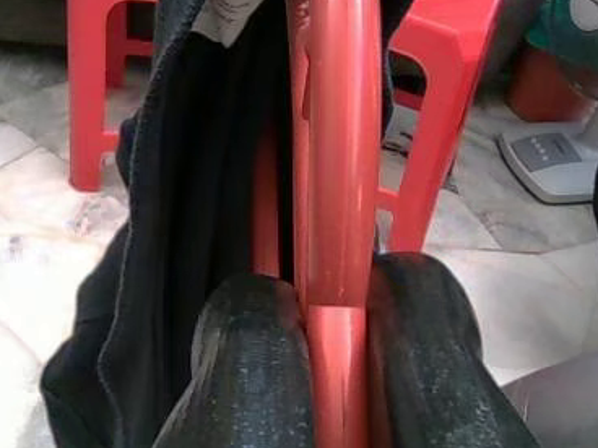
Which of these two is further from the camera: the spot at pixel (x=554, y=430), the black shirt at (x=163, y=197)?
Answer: spot at pixel (x=554, y=430)
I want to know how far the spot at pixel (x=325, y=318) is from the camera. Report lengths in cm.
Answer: 7.8
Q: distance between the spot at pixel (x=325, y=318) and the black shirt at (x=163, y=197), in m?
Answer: 0.065
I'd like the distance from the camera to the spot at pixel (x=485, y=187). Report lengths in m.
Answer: 1.381
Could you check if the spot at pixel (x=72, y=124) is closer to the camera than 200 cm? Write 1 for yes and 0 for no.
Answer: 1
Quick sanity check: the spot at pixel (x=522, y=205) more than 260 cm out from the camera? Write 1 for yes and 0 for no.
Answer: 0
